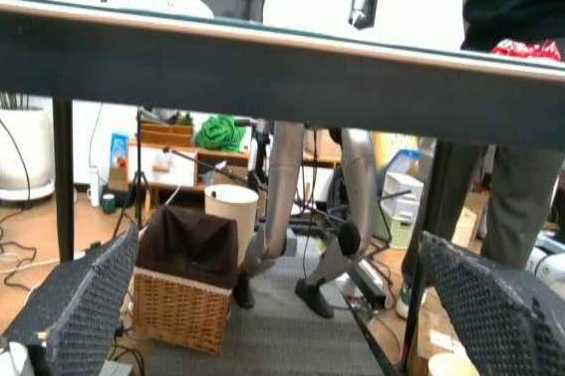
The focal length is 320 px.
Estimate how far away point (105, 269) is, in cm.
9.7
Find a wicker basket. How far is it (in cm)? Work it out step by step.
Position in the image: (178, 310)
Edge pixels: (134, 300), (224, 322)
Size in the image = √((224 − 134)² + (322 − 300)²) = 93 px
Physical size ≈ 28.2 cm
Depth = focal length × physical size ÷ size in the image = 320 × 28.2 ÷ 93 = 97.0 cm
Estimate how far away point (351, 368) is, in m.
1.048
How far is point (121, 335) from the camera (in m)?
1.236
